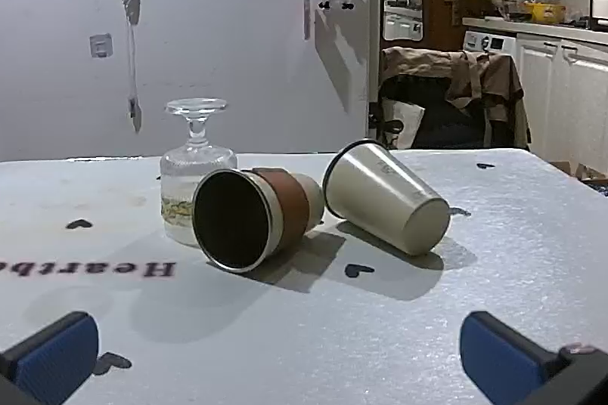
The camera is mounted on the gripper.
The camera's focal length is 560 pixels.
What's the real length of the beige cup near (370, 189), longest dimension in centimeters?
12.0 cm
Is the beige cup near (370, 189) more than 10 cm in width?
No
